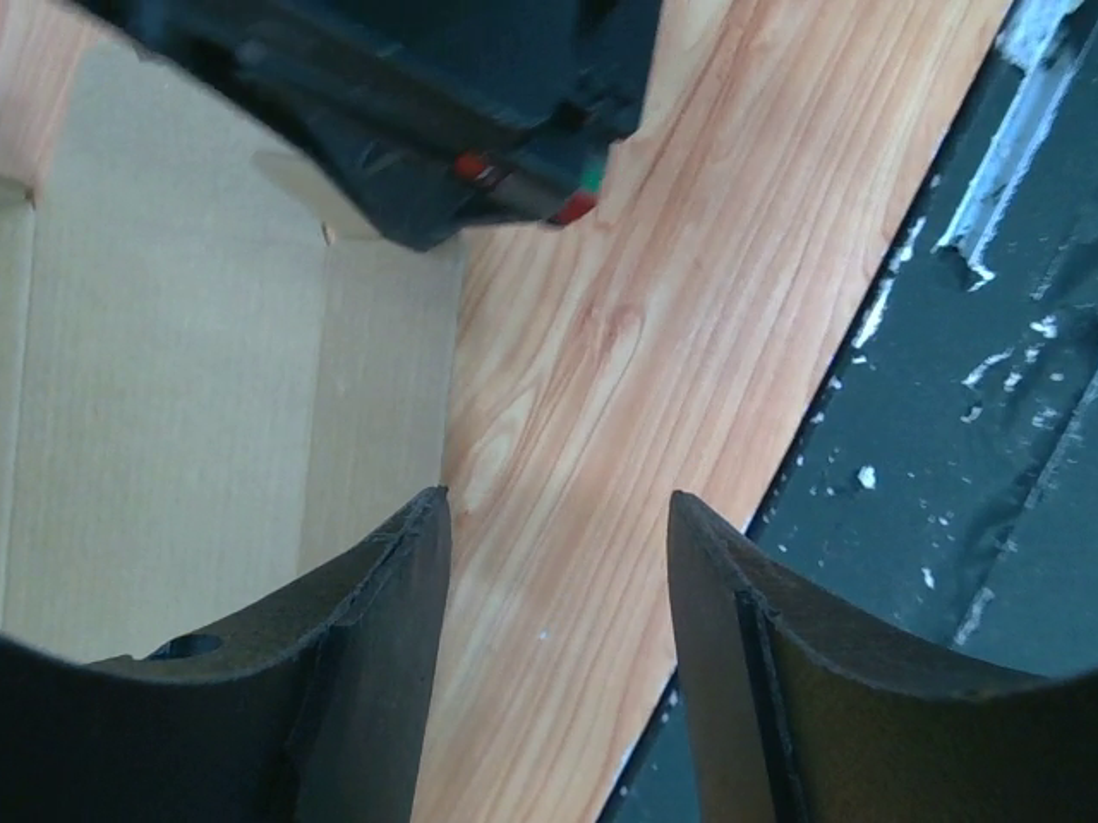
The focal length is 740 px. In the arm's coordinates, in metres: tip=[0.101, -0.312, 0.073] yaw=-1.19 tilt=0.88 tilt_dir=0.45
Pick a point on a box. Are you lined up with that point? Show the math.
Box: at (139, 369)
Where the gripper would land if lowered straight down: (575, 477)
Offset right in the picture ≈ -0.129 m
Offset up in the picture ≈ 0.029 m
Picture right, in the arm's axes = (cos(yaw), sin(yaw)) = (cos(-1.19), sin(-1.19)) = (0.372, -0.928)
Picture up, in the arm's axes = (-sin(yaw), cos(yaw)) = (0.928, 0.372)
Move = offset right × picture right + offset up × picture up = -0.129 × (0.372, -0.928) + 0.029 × (0.928, 0.372) = (-0.021, 0.131) m
Goal = tip + move = (0.101, -0.312) + (-0.021, 0.131) = (0.080, -0.181) m
Distance to move = √((-0.021)² + 0.131²) = 0.133 m
Lined up (within 0.02 m)? 0.133 ≥ 0.02, so no
